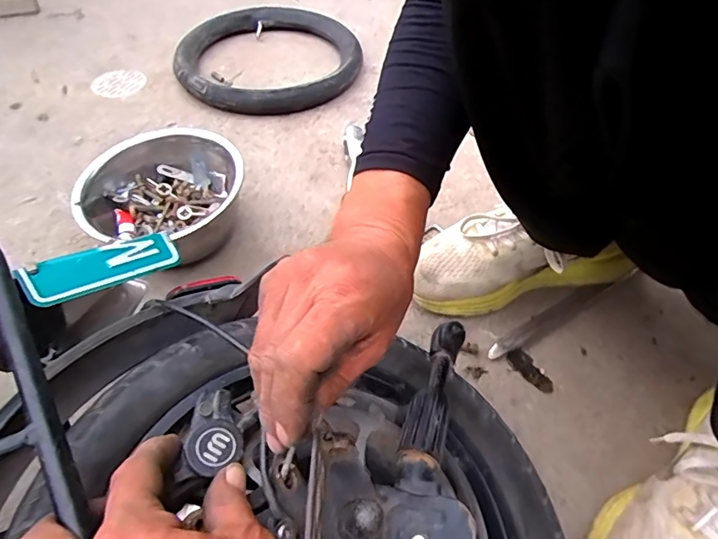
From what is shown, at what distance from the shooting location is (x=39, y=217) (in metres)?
0.593

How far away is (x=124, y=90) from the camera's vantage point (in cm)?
77.8

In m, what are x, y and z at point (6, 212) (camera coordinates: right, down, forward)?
(-0.428, -0.069, 0.587)

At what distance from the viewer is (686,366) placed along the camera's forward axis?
1.625 feet

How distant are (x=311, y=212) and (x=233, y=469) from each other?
0.417 metres

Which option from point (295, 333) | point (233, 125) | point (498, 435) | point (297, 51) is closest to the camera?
point (295, 333)

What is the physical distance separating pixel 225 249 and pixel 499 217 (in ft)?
1.030

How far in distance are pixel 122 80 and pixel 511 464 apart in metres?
0.804

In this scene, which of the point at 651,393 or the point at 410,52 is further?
the point at 651,393

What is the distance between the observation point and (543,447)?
43.8 cm

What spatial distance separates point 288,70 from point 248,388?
2.180 ft

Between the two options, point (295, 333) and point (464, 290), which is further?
point (464, 290)

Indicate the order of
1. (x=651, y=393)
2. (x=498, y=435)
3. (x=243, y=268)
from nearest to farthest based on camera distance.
(x=498, y=435) < (x=651, y=393) < (x=243, y=268)

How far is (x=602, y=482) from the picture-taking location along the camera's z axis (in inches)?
16.59

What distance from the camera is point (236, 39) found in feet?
2.974

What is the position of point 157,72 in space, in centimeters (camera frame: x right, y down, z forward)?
(-34.3, -33.5, 82.5)

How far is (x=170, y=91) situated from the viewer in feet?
2.574

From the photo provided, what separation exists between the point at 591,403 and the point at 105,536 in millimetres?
431

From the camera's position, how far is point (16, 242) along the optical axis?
56.2 cm

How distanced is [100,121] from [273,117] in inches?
9.89

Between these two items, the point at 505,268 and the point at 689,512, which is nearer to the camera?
the point at 689,512

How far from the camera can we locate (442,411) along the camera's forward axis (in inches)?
11.72

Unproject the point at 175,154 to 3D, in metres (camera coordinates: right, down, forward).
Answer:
(-0.228, -0.143, 0.601)
